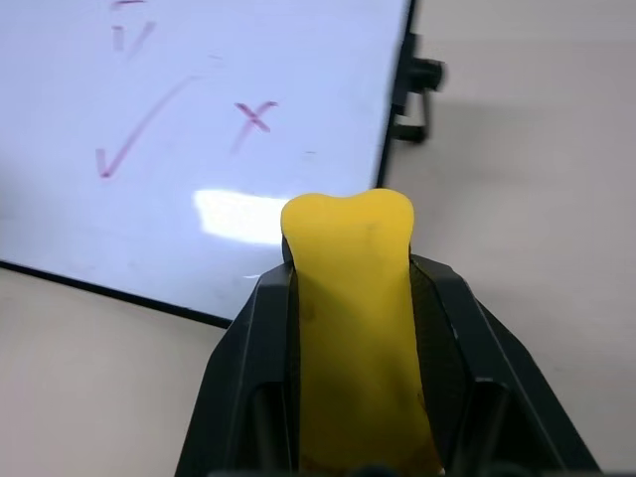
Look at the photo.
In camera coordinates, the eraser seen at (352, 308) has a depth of 3.5 inches.
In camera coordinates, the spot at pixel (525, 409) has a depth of 2.3 inches.
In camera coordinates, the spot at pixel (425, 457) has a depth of 3.2 inches.
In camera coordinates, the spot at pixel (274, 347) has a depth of 2.5 inches.
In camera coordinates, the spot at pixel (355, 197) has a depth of 3.8 inches.
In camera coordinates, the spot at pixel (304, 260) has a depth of 3.6 inches.
